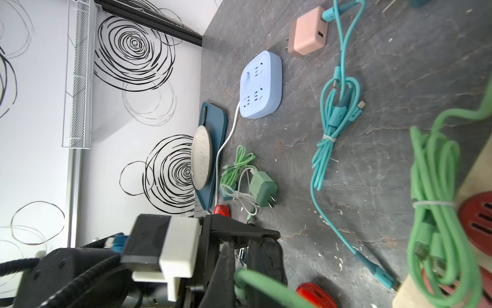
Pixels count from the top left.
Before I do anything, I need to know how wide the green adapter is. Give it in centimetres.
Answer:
5.1 centimeters
